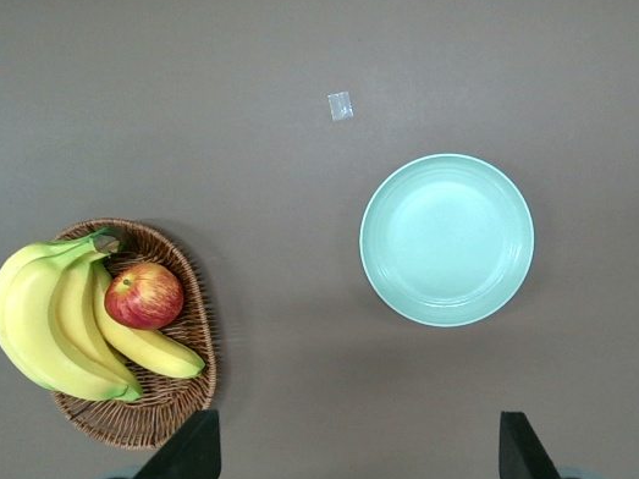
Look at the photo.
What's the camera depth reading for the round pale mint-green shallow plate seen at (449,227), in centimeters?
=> 55.7
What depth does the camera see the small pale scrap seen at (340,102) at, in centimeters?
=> 54.6
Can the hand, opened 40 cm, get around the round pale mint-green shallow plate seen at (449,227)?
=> Yes
